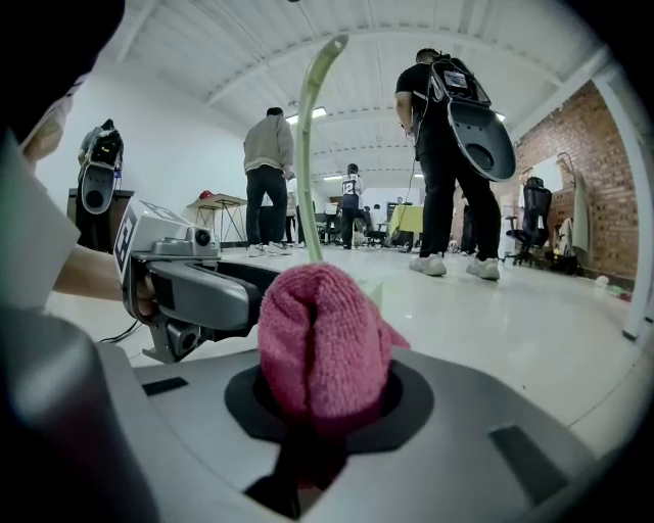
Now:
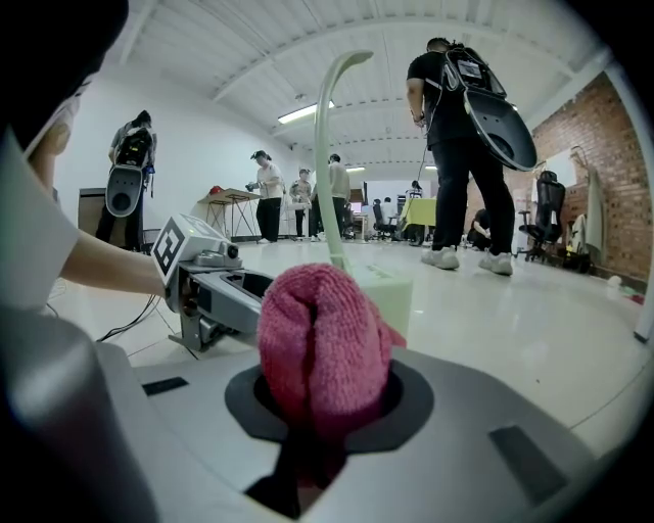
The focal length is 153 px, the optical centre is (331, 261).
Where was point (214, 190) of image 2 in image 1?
[204, 195]
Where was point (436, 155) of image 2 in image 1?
[423, 164]
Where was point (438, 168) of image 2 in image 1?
[425, 176]
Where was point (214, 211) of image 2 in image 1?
[203, 216]
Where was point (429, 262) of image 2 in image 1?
[417, 268]
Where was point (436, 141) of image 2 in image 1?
[423, 151]
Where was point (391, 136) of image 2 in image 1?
[382, 144]
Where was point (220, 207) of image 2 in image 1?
[209, 212]
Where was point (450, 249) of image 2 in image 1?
[437, 256]
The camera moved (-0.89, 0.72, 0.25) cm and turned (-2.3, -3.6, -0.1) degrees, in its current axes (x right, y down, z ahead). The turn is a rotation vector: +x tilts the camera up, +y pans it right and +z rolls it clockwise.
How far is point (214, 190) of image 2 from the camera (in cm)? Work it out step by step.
Match in image 1: (204, 195)
Lens distortion: too large to triangulate
Estimated depth ≈ 207.3 cm
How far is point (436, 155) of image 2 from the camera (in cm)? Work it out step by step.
Match in image 1: (423, 164)
Lens distortion: too large to triangulate
Estimated depth ≈ 64.8 cm
